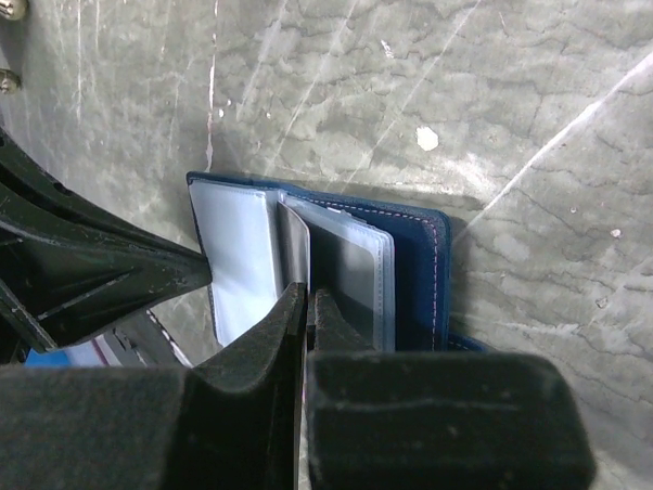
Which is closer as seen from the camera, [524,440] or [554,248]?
[524,440]

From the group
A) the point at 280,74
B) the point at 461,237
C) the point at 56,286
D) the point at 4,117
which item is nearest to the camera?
the point at 461,237

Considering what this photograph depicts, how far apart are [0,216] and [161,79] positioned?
4.70 inches

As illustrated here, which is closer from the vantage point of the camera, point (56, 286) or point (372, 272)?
point (372, 272)

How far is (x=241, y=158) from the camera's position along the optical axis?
0.650ft

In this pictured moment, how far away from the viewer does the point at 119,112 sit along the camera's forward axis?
0.28 metres

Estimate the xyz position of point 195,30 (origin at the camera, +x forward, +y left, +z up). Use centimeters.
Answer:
(19.6, 6.1, 10.0)

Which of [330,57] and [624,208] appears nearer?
[624,208]

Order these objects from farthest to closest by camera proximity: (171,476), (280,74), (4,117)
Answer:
(4,117), (280,74), (171,476)

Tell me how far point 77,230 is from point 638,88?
0.19m

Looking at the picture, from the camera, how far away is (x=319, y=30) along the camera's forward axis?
14.5cm

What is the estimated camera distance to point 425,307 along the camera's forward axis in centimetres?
13.4

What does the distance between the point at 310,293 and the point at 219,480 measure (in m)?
0.11

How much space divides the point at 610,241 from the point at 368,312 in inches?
2.82

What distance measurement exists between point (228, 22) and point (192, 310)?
18.5 centimetres

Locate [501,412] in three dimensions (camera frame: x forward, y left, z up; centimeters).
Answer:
(3.2, -1.3, -1.2)

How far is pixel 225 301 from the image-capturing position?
0.757 ft

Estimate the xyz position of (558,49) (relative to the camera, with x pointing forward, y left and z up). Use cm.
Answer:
(9.7, -5.4, 4.5)

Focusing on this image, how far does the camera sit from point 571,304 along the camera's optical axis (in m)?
0.11

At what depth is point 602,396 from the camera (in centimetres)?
11.2

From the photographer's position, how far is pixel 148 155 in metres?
0.27

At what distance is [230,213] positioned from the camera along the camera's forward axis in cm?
20.1

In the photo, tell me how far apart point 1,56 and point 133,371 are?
608 millimetres
